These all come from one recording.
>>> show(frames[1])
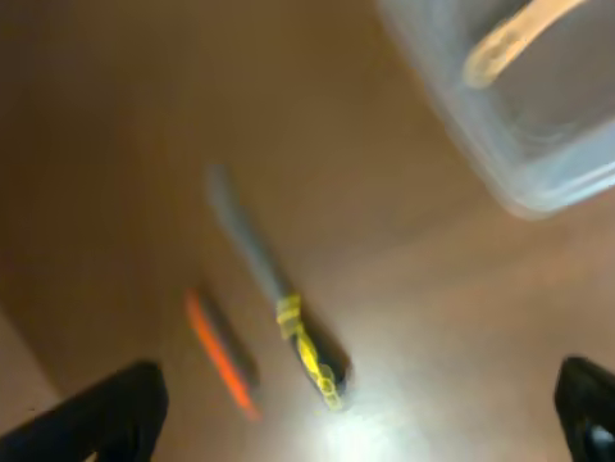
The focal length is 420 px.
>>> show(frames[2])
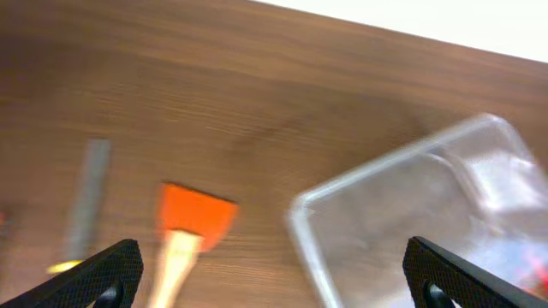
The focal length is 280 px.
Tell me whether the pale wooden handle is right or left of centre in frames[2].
left

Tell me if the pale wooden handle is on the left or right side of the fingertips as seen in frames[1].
right

